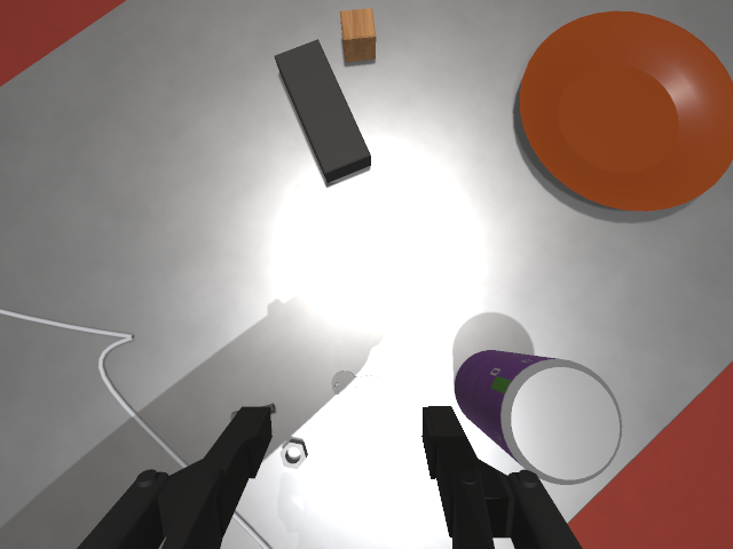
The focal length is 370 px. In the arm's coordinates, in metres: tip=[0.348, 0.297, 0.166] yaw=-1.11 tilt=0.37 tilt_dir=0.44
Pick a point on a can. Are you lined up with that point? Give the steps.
Can: at (542, 413)
Where the gripper would land: (360, 369)
Offset right in the image ≈ 0.101 m
Offset up in the image ≈ -0.012 m
Image right, in the arm's axes = (cos(yaw), sin(yaw)) = (cos(-1.11), sin(-1.11)) = (0.445, -0.896)
Image up, in the arm's axes = (-sin(yaw), cos(yaw)) = (0.896, 0.445)
Move = offset right × image right + offset up × image up = 0.101 × (0.445, -0.896) + (-0.012) × (0.896, 0.445) = (0.034, -0.096) m
New position = tip + move = (0.348, 0.297) + (0.034, -0.096) = (0.382, 0.201) m
Distance to move = √(0.034² + (-0.096)²) = 0.102 m
Lined up (within 0.02 m)? 0.102 ≥ 0.02, so no
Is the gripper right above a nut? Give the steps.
Nut: at (290, 461)
Where the gripper would land: (360, 369)
Offset right in the image ≈ -0.060 m
Offset up in the image ≈ -0.073 m
Image right, in the arm's axes = (cos(yaw), sin(yaw)) = (cos(-1.11), sin(-1.11)) = (0.445, -0.896)
Image up, in the arm's axes = (-sin(yaw), cos(yaw)) = (0.896, 0.445)
Move = offset right × image right + offset up × image up = -0.060 × (0.445, -0.896) + (-0.073) × (0.896, 0.445) = (-0.092, 0.021) m
New position = tip + move = (0.348, 0.297) + (-0.092, 0.021) = (0.256, 0.318) m
Distance to move = √((-0.092)² + 0.021²) = 0.094 m
Lined up (within 0.02 m)? 0.094 ≥ 0.02, so no
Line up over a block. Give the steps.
Block: at (323, 111)
Where the gripper would land: (360, 369)
Offset right in the image ≈ -0.033 m
Offset up in the image ≈ 0.233 m
Image right, in the arm's axes = (cos(yaw), sin(yaw)) = (cos(-1.11), sin(-1.11)) = (0.445, -0.896)
Image up, in the arm's axes = (-sin(yaw), cos(yaw)) = (0.896, 0.445)
Move = offset right × image right + offset up × image up = -0.033 × (0.445, -0.896) + 0.233 × (0.896, 0.445) = (0.194, 0.133) m
New position = tip + move = (0.348, 0.297) + (0.194, 0.133) = (0.542, 0.430) m
Distance to move = √(0.194² + 0.133²) = 0.235 m
Already lined up (within 0.02 m)? 0.235 ≥ 0.02, so no
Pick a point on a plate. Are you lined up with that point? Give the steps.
Plate: at (629, 111)
Where the gripper would land: (360, 369)
Offset right in the image ≈ 0.260 m
Offset up in the image ≈ 0.240 m
Image right, in the arm's axes = (cos(yaw), sin(yaw)) = (cos(-1.11), sin(-1.11)) = (0.445, -0.896)
Image up, in the arm's axes = (-sin(yaw), cos(yaw)) = (0.896, 0.445)
Move = offset right × image right + offset up × image up = 0.260 × (0.445, -0.896) + 0.240 × (0.896, 0.445) = (0.331, -0.126) m
New position = tip + move = (0.348, 0.297) + (0.331, -0.126) = (0.679, 0.171) m
Distance to move = √(0.331² + (-0.126)²) = 0.354 m
Lined up (within 0.02 m)? 0.354 ≥ 0.02, so no
